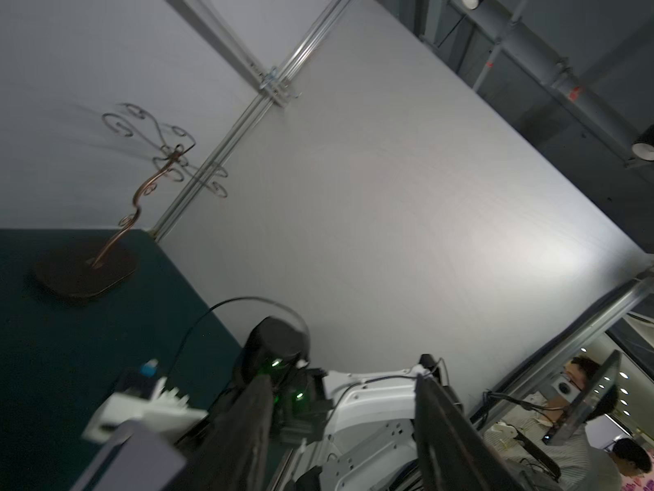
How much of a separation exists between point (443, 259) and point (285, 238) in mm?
459

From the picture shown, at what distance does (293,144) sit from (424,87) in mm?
398

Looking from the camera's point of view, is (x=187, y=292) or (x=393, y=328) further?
(x=187, y=292)

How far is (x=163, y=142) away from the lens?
70.6cm

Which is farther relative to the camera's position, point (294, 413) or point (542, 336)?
point (542, 336)

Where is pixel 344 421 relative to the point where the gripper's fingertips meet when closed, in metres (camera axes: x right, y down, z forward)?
(0.018, 0.172, 0.276)

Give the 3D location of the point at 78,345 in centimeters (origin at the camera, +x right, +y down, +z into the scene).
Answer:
(-44.7, 16.9, 53.6)

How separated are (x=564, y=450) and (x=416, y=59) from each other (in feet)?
4.90

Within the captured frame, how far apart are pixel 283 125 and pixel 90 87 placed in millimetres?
439

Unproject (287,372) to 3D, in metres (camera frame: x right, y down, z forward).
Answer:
(-0.045, 0.138, 0.329)

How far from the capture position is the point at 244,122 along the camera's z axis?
0.84 meters

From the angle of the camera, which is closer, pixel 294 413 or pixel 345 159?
pixel 294 413

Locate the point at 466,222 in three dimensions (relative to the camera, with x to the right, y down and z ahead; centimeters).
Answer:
(37.6, -5.9, 71.2)

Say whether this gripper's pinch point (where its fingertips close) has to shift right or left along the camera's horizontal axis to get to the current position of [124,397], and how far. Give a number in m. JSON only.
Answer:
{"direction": "left", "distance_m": 0.187}

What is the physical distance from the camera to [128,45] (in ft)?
1.66

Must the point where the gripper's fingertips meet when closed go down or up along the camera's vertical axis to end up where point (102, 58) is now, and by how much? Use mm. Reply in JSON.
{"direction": "up", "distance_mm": 351}

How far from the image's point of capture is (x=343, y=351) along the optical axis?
81.1cm

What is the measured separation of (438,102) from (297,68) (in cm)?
41.4

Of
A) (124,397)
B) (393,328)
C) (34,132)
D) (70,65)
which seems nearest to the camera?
(124,397)

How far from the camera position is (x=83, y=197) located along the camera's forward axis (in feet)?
2.20

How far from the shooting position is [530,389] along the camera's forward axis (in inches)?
26.23

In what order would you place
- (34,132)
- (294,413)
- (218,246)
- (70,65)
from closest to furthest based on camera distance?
(294,413) → (70,65) → (34,132) → (218,246)

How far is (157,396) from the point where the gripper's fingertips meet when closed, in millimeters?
264

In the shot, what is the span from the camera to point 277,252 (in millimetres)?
851

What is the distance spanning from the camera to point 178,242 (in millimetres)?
932

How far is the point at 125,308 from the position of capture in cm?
65.7

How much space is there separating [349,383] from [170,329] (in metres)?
0.51
